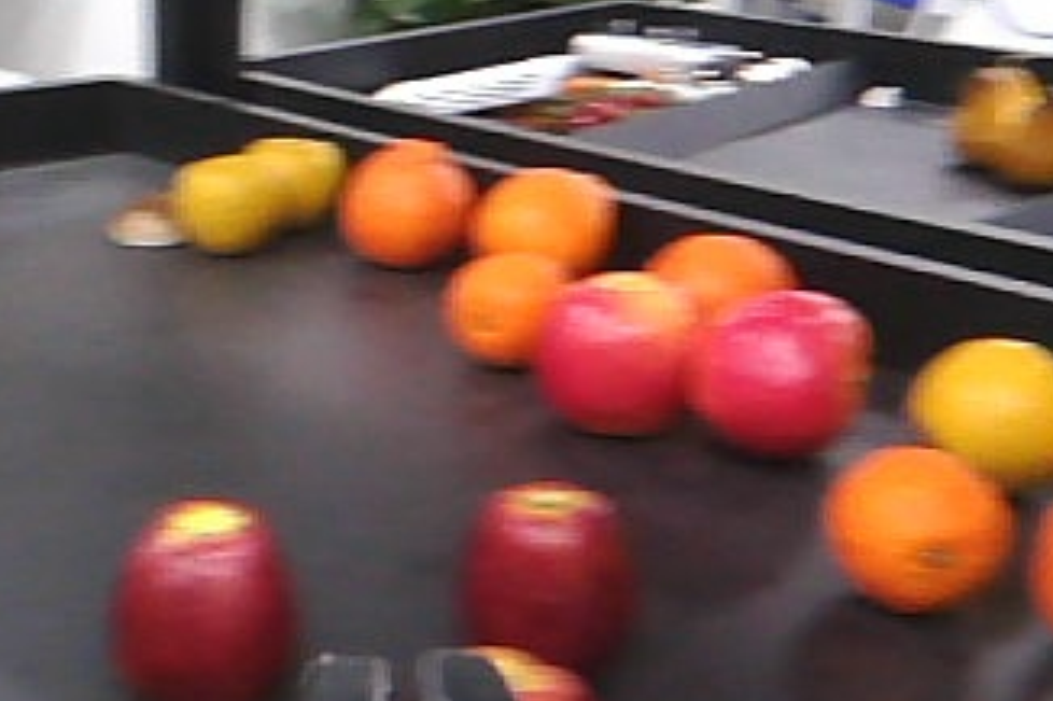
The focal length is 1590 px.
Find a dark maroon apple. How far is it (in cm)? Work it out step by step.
Position in the image: (547, 554)
Edge pixels: (466, 547), (634, 593)
Size in pixels = sqrt((634 - 466)**2 + (593 - 547)**2) = 174 px
True size ~ 7.1 cm
Depth = focal length * true size / size in pixels = 1590 * 7.1 / 174 = 64.9 cm
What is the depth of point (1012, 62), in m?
1.74
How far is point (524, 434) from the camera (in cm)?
91.0
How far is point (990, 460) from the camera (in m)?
0.81
